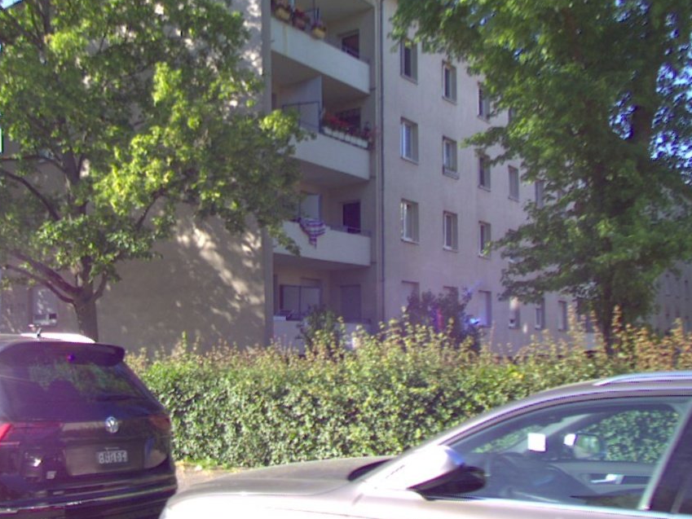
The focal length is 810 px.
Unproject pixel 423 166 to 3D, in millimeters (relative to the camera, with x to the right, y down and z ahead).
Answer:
(2602, -3165, 30515)

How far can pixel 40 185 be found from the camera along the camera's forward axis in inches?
905

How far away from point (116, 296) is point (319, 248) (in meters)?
6.44

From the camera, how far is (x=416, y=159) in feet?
99.1

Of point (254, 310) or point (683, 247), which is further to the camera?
point (254, 310)

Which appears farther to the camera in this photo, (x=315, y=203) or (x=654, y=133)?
(x=315, y=203)

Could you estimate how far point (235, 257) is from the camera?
22217 millimetres

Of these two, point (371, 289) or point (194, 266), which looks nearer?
point (194, 266)

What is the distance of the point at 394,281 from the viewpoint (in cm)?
2808

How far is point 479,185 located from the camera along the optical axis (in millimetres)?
34759

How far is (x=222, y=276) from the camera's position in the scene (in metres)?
22.4

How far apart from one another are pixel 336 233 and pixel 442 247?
7147mm

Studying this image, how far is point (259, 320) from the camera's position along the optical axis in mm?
21640

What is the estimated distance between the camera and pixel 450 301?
26.1m

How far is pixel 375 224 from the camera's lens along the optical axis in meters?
27.3

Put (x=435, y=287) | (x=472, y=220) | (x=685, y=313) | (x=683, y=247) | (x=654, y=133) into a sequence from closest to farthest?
1. (x=685, y=313)
2. (x=683, y=247)
3. (x=654, y=133)
4. (x=435, y=287)
5. (x=472, y=220)

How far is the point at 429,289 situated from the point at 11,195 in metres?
17.7

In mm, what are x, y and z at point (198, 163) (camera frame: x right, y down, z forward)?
(-2545, -1620, 13975)

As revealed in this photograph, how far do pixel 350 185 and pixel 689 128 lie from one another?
11633 millimetres

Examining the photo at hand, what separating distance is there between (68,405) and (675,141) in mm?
18890

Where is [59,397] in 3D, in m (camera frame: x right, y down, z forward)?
(-1.80, 0.84, 4.88)

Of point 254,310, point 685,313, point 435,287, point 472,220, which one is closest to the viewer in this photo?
point 685,313

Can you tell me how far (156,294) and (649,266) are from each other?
1310cm
